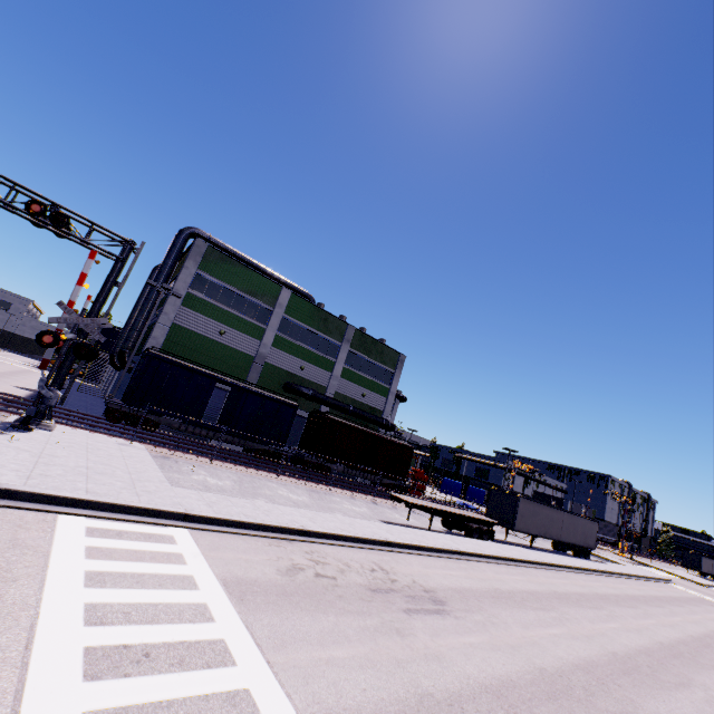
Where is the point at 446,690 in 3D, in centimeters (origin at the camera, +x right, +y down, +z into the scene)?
(152, 564, 605)

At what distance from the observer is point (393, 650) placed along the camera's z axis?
6750 millimetres

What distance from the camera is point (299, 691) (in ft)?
16.2

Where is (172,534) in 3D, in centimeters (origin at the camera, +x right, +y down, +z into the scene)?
(-460, 443, 889)

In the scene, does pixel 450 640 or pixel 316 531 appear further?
pixel 316 531

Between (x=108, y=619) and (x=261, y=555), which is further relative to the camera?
(x=261, y=555)

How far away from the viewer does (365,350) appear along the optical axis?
3878 cm

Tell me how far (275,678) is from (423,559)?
1078 cm

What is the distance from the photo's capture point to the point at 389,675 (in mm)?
5949

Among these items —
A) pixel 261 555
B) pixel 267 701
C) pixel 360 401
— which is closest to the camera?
pixel 267 701

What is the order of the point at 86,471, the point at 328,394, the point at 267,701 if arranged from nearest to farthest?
1. the point at 267,701
2. the point at 86,471
3. the point at 328,394

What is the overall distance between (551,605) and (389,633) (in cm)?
995

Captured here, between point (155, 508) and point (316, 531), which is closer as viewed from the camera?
point (155, 508)

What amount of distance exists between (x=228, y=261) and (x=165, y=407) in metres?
13.6

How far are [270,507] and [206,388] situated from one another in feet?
42.0

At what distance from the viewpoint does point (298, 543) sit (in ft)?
37.2

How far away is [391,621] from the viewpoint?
7934 mm

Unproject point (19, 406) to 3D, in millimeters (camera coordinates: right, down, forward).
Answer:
(-16469, 2423, 17422)

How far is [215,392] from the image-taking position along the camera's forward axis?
97.1ft

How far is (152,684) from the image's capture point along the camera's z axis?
4273 mm

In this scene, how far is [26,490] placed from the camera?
316 inches

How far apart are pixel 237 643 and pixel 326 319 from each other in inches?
1237

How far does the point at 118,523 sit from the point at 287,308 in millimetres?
26209
